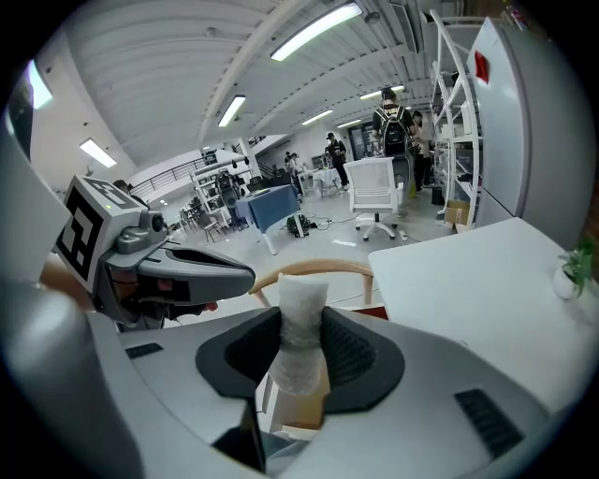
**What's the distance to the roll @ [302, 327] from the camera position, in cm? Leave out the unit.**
9.2

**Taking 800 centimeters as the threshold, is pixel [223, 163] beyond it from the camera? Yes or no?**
no

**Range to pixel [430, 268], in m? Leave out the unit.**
0.212

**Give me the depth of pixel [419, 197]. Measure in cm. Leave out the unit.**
222.5

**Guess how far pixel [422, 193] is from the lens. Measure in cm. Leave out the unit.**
239.0

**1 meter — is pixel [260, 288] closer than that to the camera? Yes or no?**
yes

